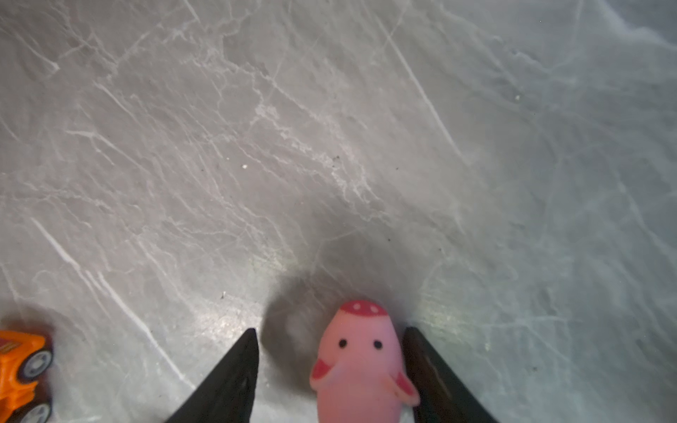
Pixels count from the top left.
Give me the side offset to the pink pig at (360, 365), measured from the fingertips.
right: 1.1 cm
